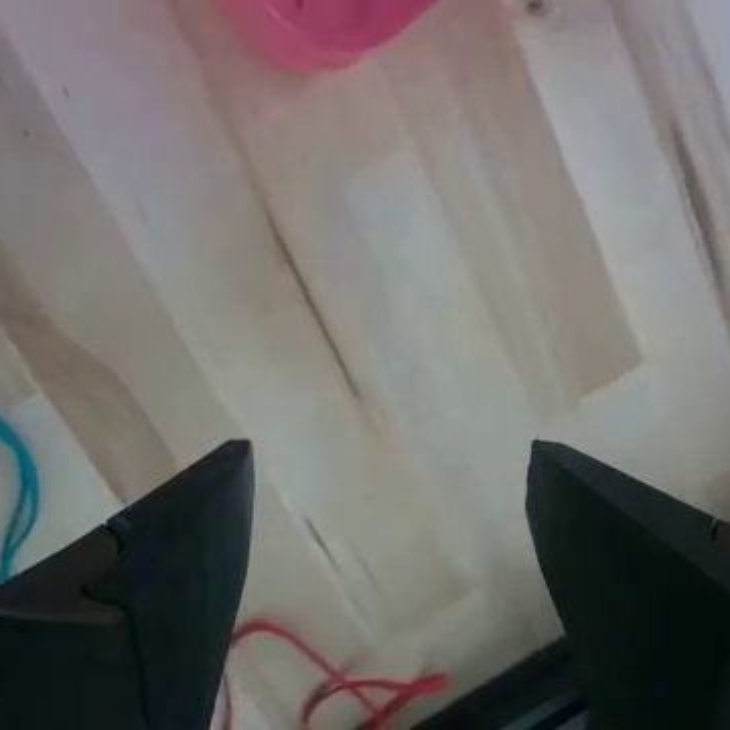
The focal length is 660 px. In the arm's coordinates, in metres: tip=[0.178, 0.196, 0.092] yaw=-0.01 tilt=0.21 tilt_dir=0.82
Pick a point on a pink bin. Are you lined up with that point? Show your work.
Pink bin: pixel (315, 33)
Spot straight below the gripper: (328, 355)
Error right in the image ~ -0.010 m
Error up in the image ~ 0.078 m
Image right, in the arm's axes = (cos(yaw), sin(yaw)) = (cos(-0.01), sin(-0.01)) = (1.000, -0.010)
Image up, in the arm's axes = (-sin(yaw), cos(yaw)) = (0.010, 1.000)
Move = error right * image right + error up * image up = -0.010 * (1.000, -0.010) + 0.078 * (0.010, 1.000) = (-0.009, 0.078) m
New position = tip + move = (0.178, 0.196) + (-0.009, 0.078) = (0.169, 0.274) m
Length of the move = sqrt((-0.009)**2 + 0.078**2) = 0.079 m
Lined up (within 0.02 m)? 0.079 >= 0.02, so no
